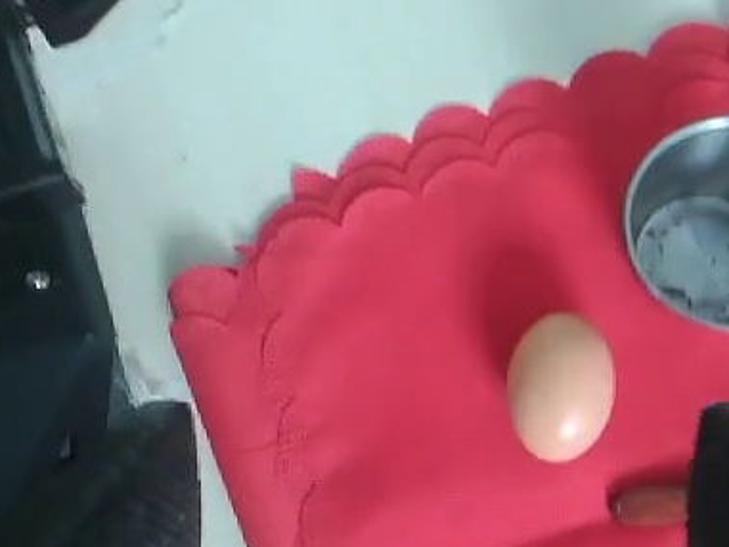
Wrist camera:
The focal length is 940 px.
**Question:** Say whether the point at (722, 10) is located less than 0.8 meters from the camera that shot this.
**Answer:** Yes

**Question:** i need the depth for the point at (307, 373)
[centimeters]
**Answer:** 41.5 centimeters.

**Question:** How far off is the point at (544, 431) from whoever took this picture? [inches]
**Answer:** That's 14.2 inches.

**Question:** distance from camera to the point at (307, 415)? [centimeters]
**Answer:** Its depth is about 41.2 centimeters.

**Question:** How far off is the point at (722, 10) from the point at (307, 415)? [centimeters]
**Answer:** I get 25.9 centimeters.

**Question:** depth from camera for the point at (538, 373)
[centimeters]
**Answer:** 36.2 centimeters, roughly.

